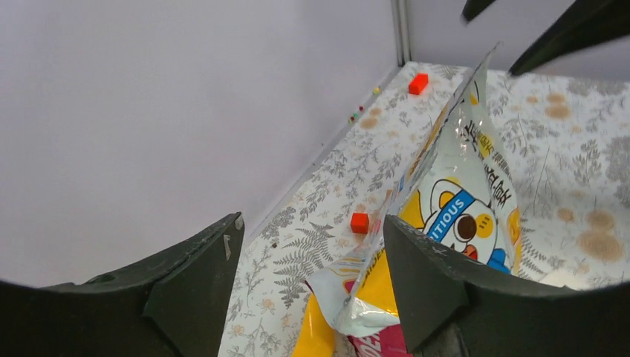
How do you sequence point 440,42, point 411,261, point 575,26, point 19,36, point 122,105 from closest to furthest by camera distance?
point 411,261 → point 575,26 → point 19,36 → point 122,105 → point 440,42

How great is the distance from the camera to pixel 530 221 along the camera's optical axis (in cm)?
46.9

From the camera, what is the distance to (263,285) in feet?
1.73

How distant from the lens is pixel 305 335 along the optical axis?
0.40 m

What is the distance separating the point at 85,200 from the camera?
0.38 meters

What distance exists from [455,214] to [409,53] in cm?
68.4

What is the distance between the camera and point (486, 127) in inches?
12.68

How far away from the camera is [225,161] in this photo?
524 mm

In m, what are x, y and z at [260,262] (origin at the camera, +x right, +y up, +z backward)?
(-0.098, -0.140, -0.559)

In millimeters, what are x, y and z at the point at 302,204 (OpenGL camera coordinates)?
(-27, -43, -620)

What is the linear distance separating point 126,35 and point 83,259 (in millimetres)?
278

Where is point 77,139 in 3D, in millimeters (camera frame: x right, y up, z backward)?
(-269, 48, -355)

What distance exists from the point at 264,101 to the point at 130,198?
0.847 feet

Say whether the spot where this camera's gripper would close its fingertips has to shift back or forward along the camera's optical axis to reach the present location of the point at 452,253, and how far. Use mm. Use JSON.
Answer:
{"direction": "back", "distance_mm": 52}

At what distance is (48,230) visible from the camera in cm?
36.0

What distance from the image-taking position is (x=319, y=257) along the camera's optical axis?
0.53m

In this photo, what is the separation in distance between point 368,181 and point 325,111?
0.624 feet

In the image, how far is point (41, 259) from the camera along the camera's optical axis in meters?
0.36

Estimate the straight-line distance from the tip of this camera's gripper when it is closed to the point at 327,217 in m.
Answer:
0.43

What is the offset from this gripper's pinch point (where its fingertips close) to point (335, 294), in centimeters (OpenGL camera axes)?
(1.7, -6.9, -9.8)

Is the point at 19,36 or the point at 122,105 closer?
the point at 19,36

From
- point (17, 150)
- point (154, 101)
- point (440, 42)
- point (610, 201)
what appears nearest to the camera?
point (17, 150)

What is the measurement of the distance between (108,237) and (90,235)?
0.074 feet

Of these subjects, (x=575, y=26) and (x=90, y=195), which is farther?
(x=90, y=195)

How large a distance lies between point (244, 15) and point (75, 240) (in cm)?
37.7

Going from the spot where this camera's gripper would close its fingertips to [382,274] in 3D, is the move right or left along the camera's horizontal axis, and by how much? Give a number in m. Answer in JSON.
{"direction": "right", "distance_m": 0.050}

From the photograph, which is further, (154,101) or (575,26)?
(154,101)
